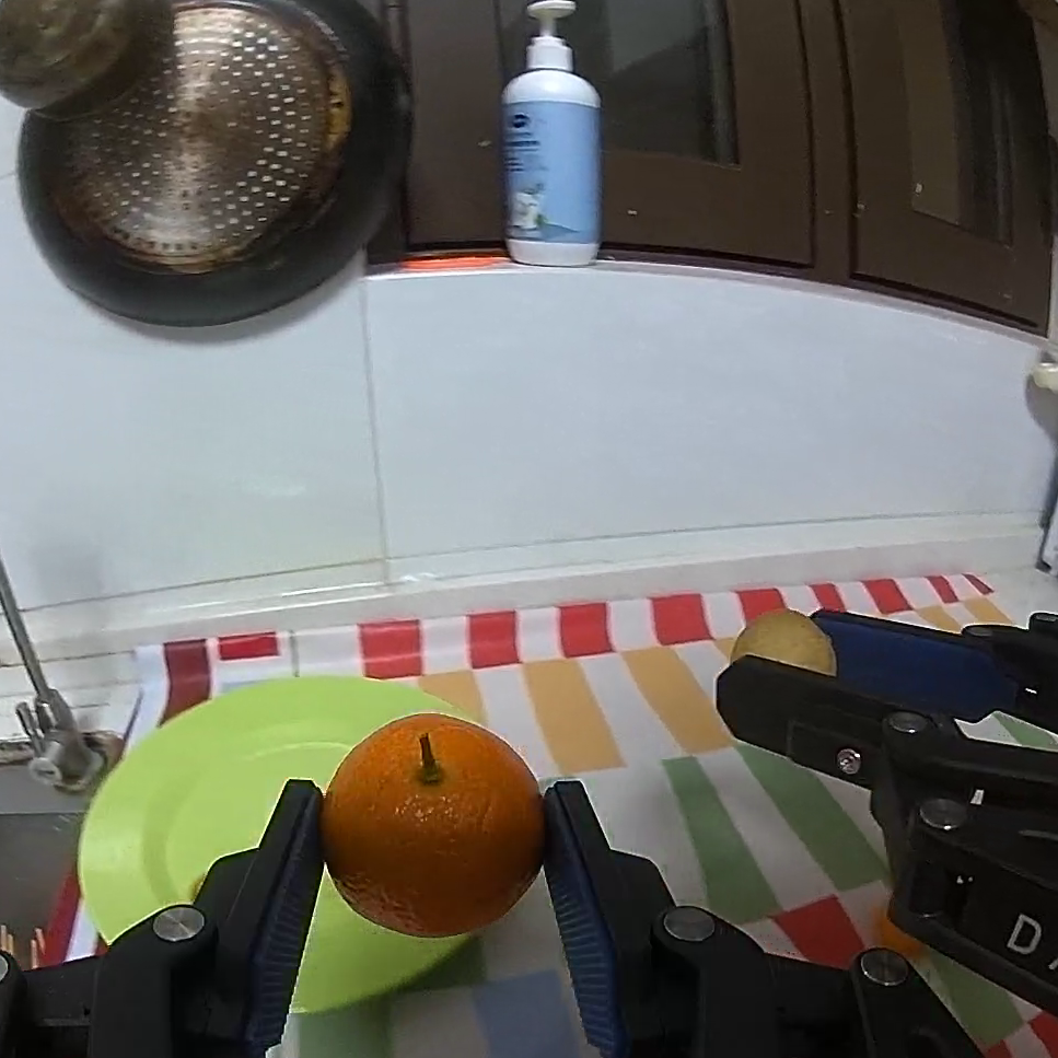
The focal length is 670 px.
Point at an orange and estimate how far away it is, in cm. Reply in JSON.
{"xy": [430, 824], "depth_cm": 9.4}
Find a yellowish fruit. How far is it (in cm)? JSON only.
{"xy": [782, 637], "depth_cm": 13.7}
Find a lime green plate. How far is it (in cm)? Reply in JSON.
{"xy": [194, 794], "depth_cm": 33.9}
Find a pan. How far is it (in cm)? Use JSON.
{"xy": [235, 177], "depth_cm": 27.6}
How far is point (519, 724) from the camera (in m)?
0.390
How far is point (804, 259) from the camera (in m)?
0.431
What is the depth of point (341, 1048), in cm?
22.2
